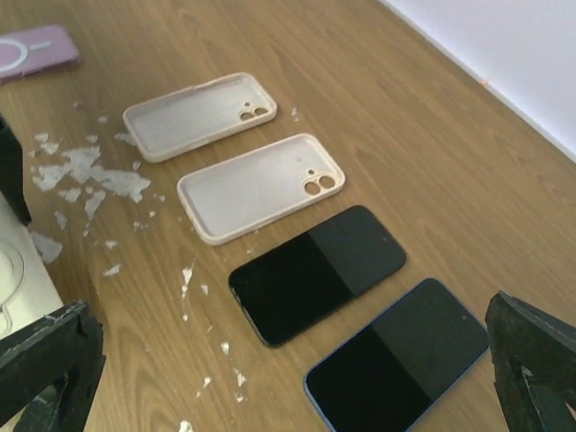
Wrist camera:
### What's the z-distance of the dark phone located at <306, 278> from the camera?
[A] 62.2cm
[B] 33.6cm
[B] 33.6cm

### How wide is the dark phone located at <306, 278>, so I know how far to open the claw?
[A] 6.8cm
[B] 9.9cm
[A] 6.8cm

### Along the viewing direction, how far away is the phone case located at <236, 196>?
[A] 37.9cm
[B] 76.9cm
[C] 109.6cm
[D] 54.0cm
[A] 37.9cm

